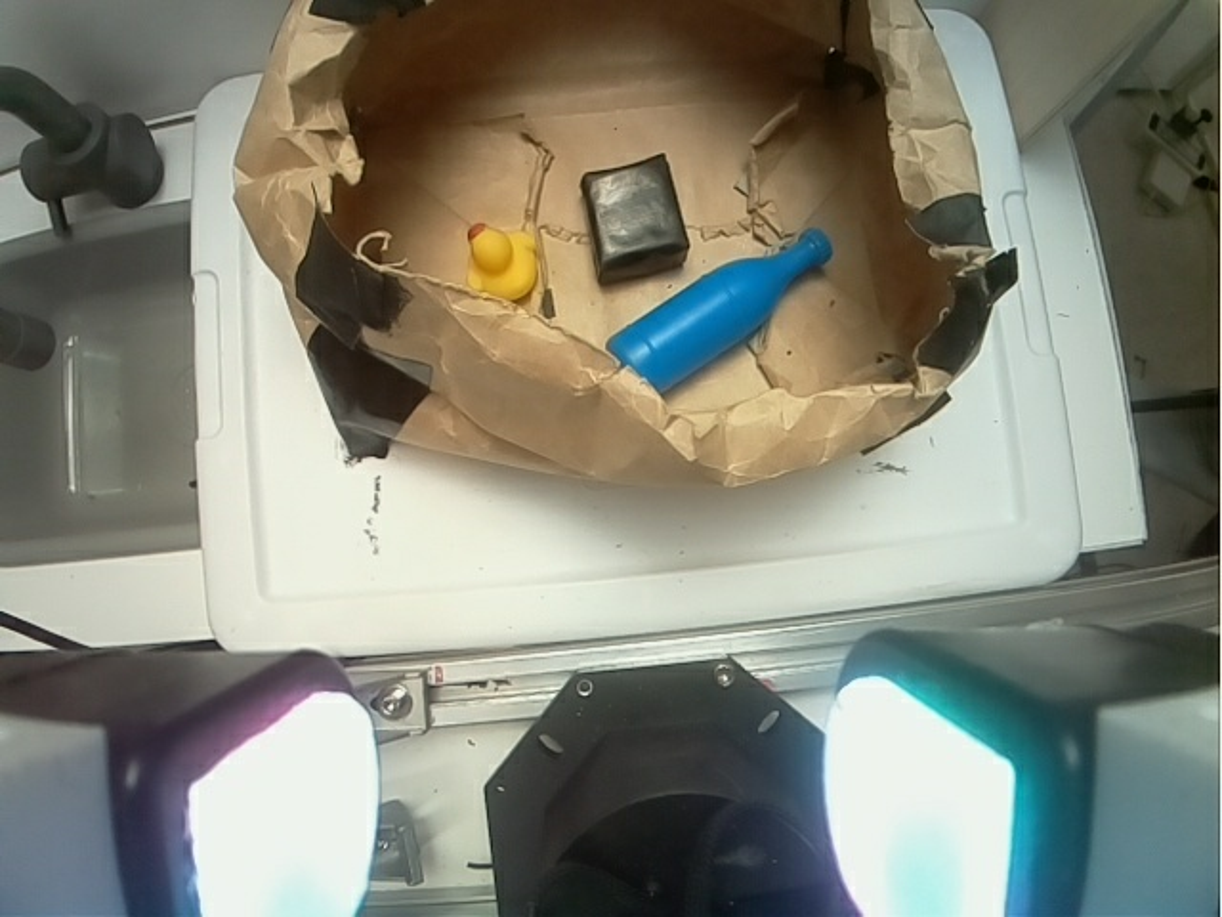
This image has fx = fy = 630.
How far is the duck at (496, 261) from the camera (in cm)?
28.2
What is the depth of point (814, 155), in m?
0.302
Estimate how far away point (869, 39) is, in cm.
20.5
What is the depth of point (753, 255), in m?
0.302
